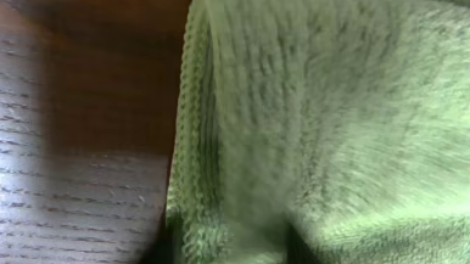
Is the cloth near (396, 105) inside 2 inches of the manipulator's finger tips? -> no
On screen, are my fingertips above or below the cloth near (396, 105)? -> below
